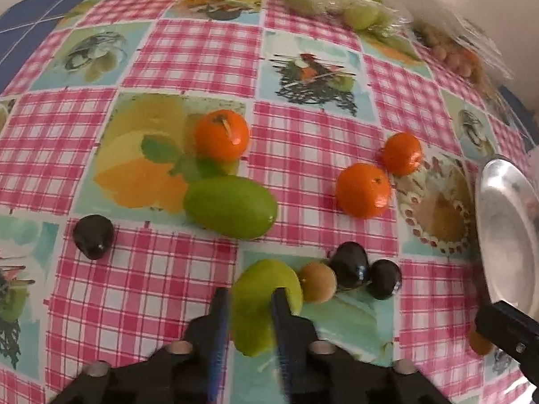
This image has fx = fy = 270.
Q1. Consider two statements: the dark fruit at pixel column 384, row 274 is to the right of the green fruit at pixel column 233, row 206, and the dark fruit at pixel column 384, row 274 is to the left of the green fruit at pixel column 233, row 206. Which statement fails, the second claim or the first claim?
(1) the first claim (2) the second claim
A1. 2

Q2. If the image is revealed gradually from the bottom up, which of the dark fruit at pixel column 384, row 274 or the green fruit at pixel column 233, row 206 appears last?
(1) the green fruit (2) the dark fruit
A2. 1

Q3. If the picture were rotated 90 degrees to the right, would the dark fruit at pixel column 384, row 274 sit below or above the green fruit at pixel column 233, row 206?
(1) below (2) above
A3. 1

